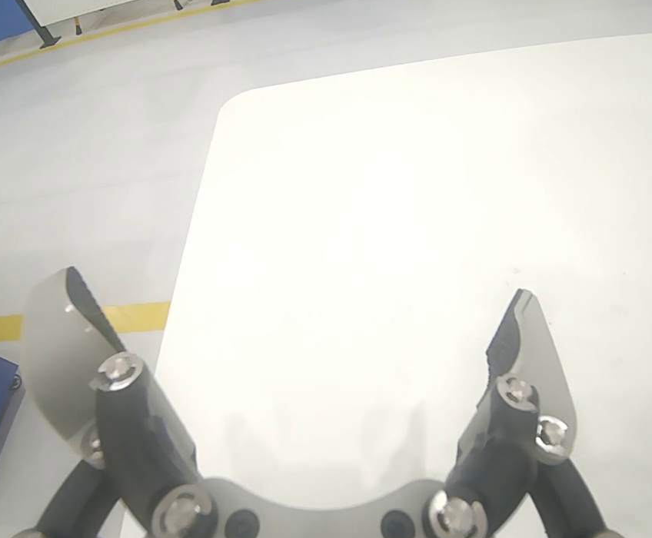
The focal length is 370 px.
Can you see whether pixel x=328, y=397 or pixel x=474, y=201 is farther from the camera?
pixel x=474, y=201
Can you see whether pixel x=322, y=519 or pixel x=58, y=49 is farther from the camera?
pixel x=58, y=49
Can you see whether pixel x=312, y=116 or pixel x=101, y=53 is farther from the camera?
pixel x=101, y=53
